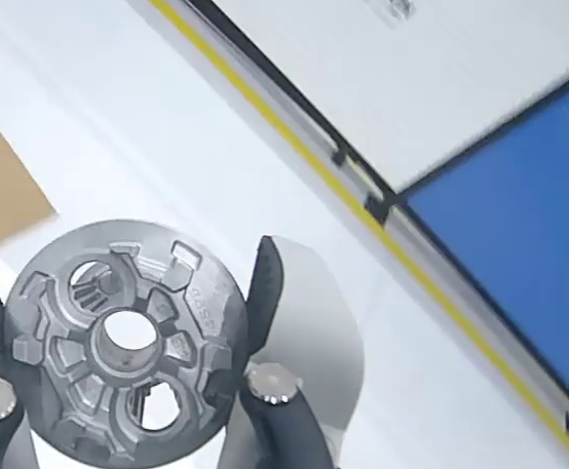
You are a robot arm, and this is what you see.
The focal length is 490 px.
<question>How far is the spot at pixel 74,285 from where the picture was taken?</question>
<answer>About 0.11 metres</answer>
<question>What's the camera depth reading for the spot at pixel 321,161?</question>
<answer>About 2.33 metres</answer>
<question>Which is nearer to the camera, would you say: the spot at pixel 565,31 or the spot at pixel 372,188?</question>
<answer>The spot at pixel 565,31</answer>
